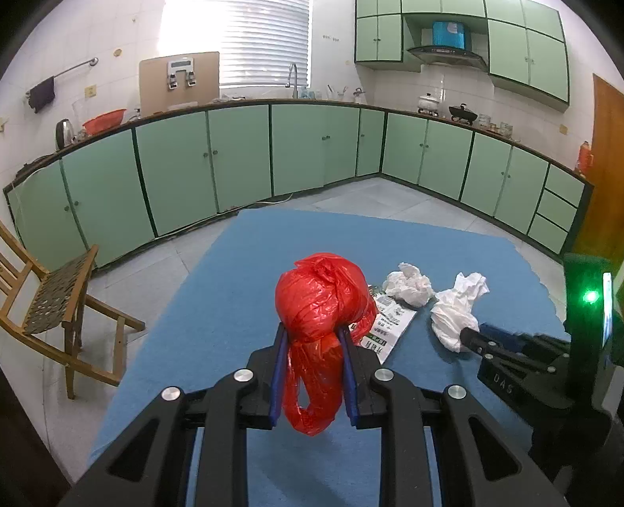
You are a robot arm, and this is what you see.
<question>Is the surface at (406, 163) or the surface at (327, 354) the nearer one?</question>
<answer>the surface at (327, 354)</answer>
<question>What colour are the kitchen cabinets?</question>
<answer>The kitchen cabinets are light green.</answer>
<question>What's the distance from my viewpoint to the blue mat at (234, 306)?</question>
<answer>25.2 cm</answer>
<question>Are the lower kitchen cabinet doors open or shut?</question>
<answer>The lower kitchen cabinet doors are shut.</answer>
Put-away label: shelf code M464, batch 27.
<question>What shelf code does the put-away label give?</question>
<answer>The shelf code on the label is M464.</answer>
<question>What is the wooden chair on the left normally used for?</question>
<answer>It is normally used for sitting on.</answer>
